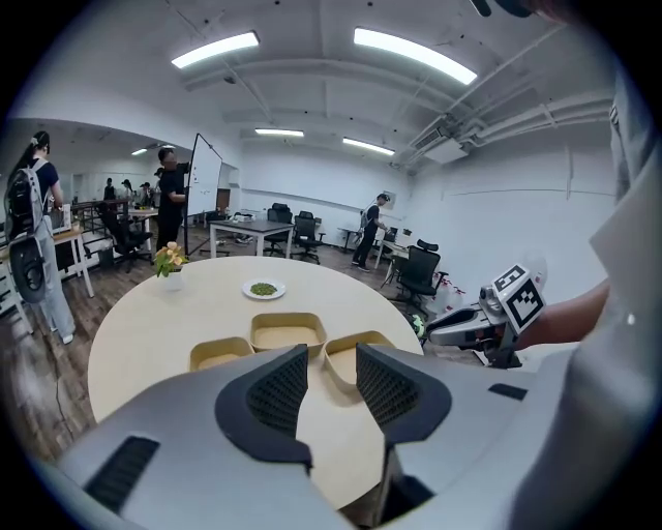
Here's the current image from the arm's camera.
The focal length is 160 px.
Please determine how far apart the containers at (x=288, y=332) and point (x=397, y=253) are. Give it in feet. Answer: roughly 9.5ft
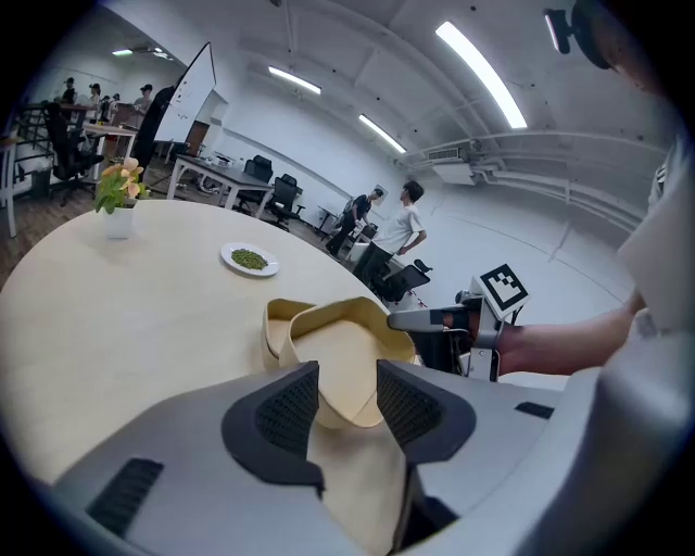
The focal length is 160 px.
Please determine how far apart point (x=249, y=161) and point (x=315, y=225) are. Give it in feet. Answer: roughly 8.7ft
